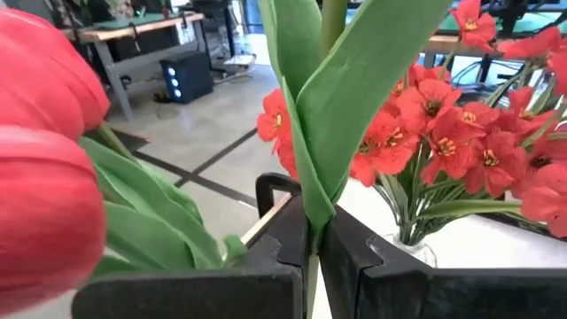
Operator: Quick one: depth of the spot at 440,135 (meters)?
Robot: 0.15
Operator: What's the distance from my viewpoint to the spot at 324,64 (meters)?
Robot: 0.08
Operator: Which is farther away in this picture, the spot at 533,205 or the spot at 261,89?
Robot: spot at 261,89
Operator: How long would a straight line from the spot at 214,190 to the spot at 151,162 be (meters)?
Robot: 0.69
Operator: Roughly how much farther back than the spot at 214,190 is the spot at 151,162 (meters)?
Robot: 0.33
